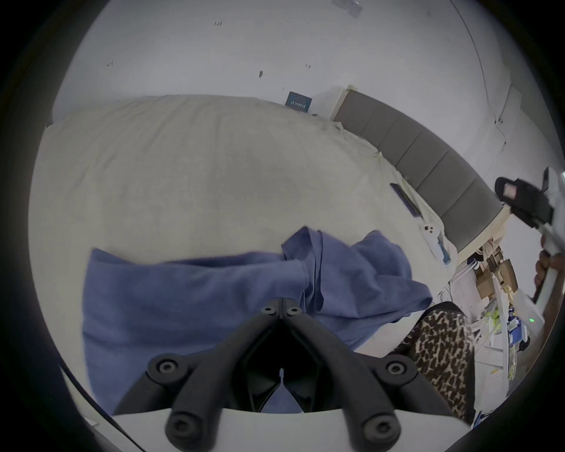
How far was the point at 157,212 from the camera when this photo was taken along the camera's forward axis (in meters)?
0.175

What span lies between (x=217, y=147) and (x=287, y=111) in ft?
2.103

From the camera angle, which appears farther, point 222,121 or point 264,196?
point 222,121

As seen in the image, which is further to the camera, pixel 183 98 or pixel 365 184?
pixel 183 98

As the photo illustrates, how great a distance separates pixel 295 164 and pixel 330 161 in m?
0.144

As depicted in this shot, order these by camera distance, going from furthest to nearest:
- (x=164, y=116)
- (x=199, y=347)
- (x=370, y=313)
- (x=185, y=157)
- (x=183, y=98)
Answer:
(x=183, y=98) > (x=164, y=116) > (x=185, y=157) > (x=370, y=313) > (x=199, y=347)

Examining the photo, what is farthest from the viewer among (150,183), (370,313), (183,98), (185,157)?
(183,98)

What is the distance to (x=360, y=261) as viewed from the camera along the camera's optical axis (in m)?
0.174

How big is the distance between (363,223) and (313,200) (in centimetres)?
12.2

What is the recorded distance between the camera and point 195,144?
0.290m

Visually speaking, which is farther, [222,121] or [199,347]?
[222,121]

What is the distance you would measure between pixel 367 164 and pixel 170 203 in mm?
641

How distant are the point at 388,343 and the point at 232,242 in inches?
11.00

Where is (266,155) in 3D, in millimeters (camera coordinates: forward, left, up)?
(347, 37, 157)

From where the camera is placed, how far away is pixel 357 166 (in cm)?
50.2

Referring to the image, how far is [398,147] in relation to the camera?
2.023ft

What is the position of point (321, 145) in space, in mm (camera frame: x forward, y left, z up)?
(513, -130, 273)

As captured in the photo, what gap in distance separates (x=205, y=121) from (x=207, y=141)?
0.142 metres

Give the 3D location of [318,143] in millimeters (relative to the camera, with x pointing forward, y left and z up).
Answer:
(514, -120, 282)

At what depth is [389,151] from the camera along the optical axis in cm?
66.3

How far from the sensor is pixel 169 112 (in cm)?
36.7

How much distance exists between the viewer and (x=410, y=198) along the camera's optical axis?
53.9 cm

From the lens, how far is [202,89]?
679 millimetres
